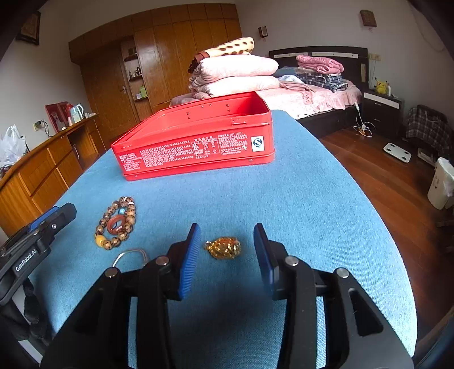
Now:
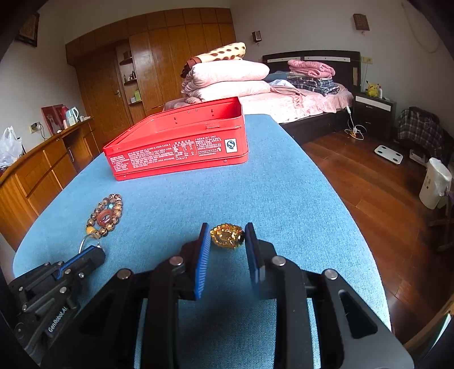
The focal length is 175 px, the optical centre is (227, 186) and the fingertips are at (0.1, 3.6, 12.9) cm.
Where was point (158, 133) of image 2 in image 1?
[173, 129]
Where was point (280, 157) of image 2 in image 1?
[308, 157]
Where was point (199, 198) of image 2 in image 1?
[227, 203]
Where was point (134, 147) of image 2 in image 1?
[148, 144]
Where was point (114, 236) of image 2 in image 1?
[129, 246]
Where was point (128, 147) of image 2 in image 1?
[140, 144]
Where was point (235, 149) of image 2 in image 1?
[262, 148]
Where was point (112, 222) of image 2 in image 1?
[125, 231]
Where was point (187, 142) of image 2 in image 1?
[209, 139]
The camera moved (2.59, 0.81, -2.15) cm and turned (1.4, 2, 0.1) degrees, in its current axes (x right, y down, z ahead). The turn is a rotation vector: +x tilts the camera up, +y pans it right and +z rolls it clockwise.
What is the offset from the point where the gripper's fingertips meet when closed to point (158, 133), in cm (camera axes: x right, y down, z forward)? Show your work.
In image 1: (173, 129)
Lens distortion: too large to triangulate
Estimated depth ≈ 22.8 cm
Right of the camera ≈ -9.8 cm
Down from the camera ≈ -7.6 cm
From the fingertips = (right, down, depth) − fingertips = (-9.8, -7.6, 22.8) − (0.1, 3.6, 12.9) = (-9.9, -11.2, 9.9) cm
If I closed now, would that point be between the fingertips? no
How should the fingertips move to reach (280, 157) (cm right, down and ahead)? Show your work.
In image 1: (308, 157)
Lens distortion: too large to triangulate
Estimated depth ≈ 25.1 cm
Right of the camera ≈ 8.0 cm
Down from the camera ≈ -4.4 cm
From the fingertips = (right, down, depth) − fingertips = (8.0, -4.4, 25.1) − (0.1, 3.6, 12.9) = (7.9, -8.0, 12.2) cm
If I closed now, would that point be between the fingertips? no
